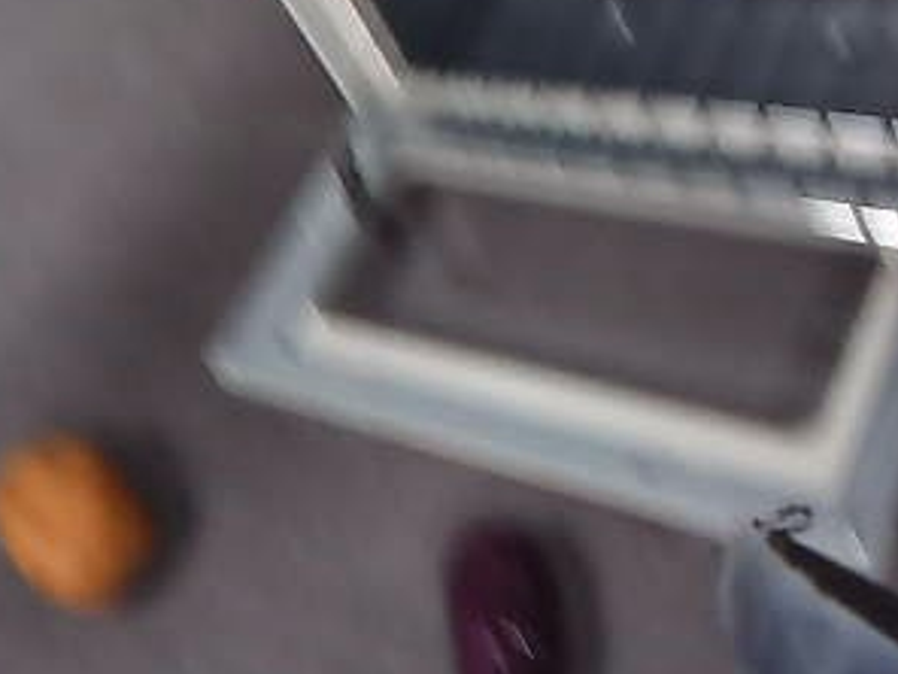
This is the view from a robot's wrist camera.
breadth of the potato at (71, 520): 6.0 centimeters
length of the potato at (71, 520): 8.4 centimeters
